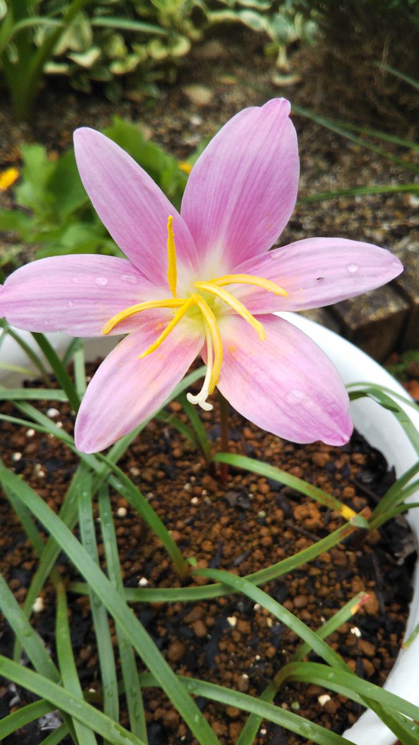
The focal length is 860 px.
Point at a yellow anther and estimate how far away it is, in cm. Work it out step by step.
Location: (215, 340)
Endpoints: (199, 295), (212, 391)
Size in pixels = sqrt((212 - 199)^2 + (391 - 295)^2) = 97 px
Actual size: about 2.0 cm
Depth = focal length * actual size / size in pixels = 860 * 2.0 / 97 = 17.7 cm
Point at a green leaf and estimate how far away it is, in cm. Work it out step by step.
Location: (99, 608)
Endpoints: (85, 483), (110, 744)
Size in pixels = sqrt((110 - 85)^2 + (744 - 483)^2) = 262 px
Actual size: about 6.4 cm
Depth = focal length * actual size / size in pixels = 860 * 6.4 / 262 = 21.0 cm
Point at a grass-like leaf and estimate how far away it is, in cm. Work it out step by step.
Location: (223, 588)
Endpoints: (71, 590), (355, 529)
Size in pixels = sqrt((355 - 71)^2 + (590 - 529)^2) = 290 px
Actual size: about 7.3 cm
Depth = focal length * actual size / size in pixels = 860 * 7.3 / 290 = 21.6 cm
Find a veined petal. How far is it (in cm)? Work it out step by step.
Location: (242, 187)
Endpoints: (208, 277), (278, 98)
Size in pixels = sqrt((278 - 208)^2 + (277 - 98)^2) = 192 px
Actual size: about 4.0 cm
Depth = focal length * actual size / size in pixels = 860 * 4.0 / 192 = 17.9 cm
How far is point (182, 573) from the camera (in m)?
0.23
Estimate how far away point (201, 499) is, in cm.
26.2
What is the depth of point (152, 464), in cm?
27.1
